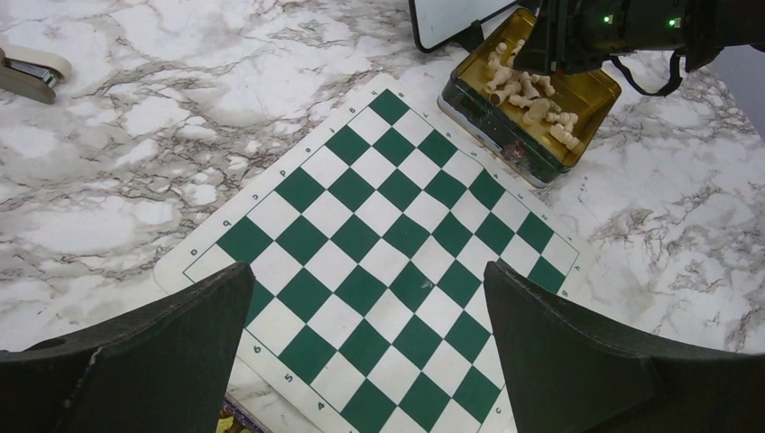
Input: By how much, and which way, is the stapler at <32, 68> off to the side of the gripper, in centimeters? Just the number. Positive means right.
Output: -30.7
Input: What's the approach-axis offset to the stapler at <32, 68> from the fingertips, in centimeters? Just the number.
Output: 24.8
